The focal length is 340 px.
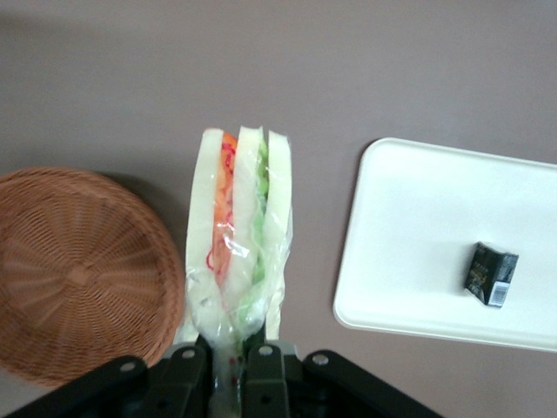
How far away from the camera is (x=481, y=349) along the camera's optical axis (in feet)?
1.641

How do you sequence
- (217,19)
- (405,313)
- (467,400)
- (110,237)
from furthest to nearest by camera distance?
(467,400) > (405,313) > (110,237) > (217,19)

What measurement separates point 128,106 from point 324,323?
0.394 m

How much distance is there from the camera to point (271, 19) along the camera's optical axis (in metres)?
0.409

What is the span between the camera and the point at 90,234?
43.8 cm

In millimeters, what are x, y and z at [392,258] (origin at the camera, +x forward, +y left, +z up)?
(469, -154, -62)

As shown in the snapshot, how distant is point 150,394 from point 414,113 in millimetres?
440

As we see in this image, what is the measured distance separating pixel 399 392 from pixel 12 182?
1.471 ft

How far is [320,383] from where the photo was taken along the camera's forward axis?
0.102 meters

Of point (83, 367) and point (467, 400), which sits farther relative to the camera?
point (467, 400)

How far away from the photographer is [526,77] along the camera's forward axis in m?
0.428

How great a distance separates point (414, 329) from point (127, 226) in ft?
1.398

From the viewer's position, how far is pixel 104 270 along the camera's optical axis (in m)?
0.449

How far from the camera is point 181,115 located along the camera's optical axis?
1.402 feet

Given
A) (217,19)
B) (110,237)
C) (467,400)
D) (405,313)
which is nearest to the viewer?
(217,19)

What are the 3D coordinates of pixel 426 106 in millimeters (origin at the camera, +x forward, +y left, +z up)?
(432, -187, 137)

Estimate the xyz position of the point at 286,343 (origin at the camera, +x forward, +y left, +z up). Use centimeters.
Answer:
(12.9, -0.2, -5.0)

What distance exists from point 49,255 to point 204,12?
1.217 feet

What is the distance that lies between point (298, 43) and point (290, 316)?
0.364m

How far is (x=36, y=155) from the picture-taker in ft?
1.414

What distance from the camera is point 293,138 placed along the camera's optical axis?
43.6 centimetres

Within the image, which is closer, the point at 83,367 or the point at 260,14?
the point at 260,14

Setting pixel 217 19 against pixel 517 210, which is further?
pixel 517 210
